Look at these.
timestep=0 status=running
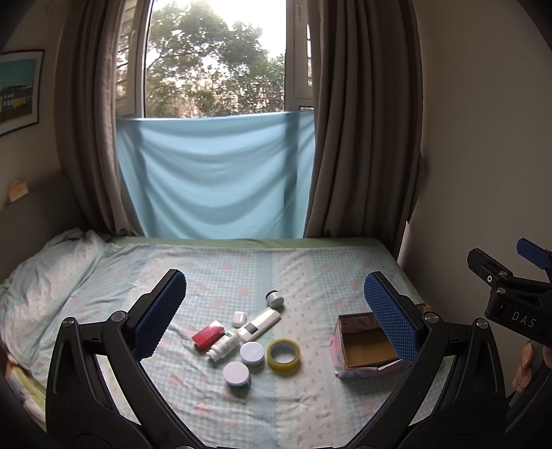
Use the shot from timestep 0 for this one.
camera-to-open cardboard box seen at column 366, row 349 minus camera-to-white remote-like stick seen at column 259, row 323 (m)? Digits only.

-0.123

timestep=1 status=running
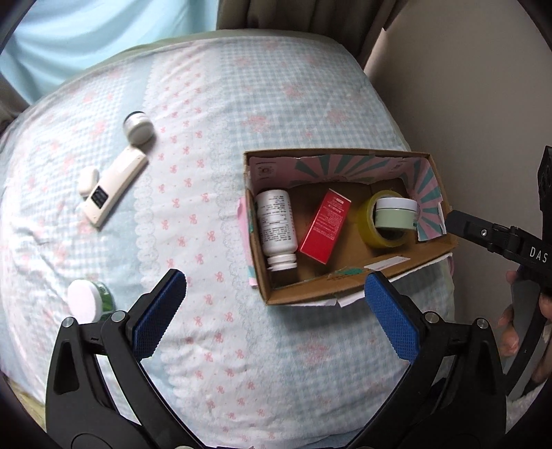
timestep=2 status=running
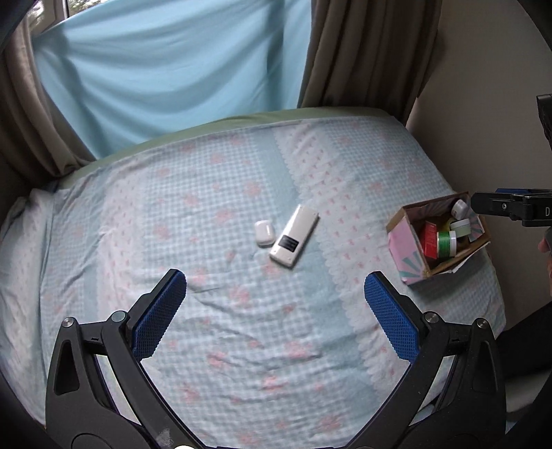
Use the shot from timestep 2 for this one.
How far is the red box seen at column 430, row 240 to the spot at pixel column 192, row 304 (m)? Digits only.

0.595

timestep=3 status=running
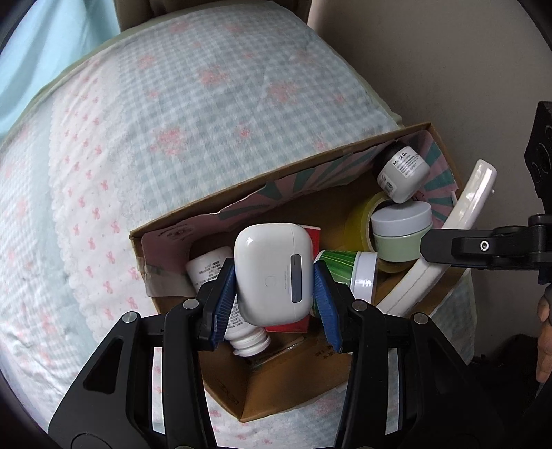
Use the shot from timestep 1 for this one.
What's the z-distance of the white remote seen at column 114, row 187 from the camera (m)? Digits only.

0.285

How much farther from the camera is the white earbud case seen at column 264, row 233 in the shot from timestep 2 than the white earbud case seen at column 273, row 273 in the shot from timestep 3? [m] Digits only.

0.396

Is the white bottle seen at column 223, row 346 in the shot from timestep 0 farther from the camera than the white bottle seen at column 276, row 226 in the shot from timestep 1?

Yes.

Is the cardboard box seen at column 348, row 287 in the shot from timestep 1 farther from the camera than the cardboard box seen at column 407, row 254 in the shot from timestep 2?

No.

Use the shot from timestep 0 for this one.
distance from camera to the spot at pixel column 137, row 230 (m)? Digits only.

1.187

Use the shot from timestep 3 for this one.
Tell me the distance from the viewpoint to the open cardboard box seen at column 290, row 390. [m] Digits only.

0.129

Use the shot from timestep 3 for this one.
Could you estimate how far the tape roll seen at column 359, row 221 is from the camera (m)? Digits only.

0.205

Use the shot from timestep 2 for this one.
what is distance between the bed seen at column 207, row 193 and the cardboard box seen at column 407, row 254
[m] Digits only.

0.536

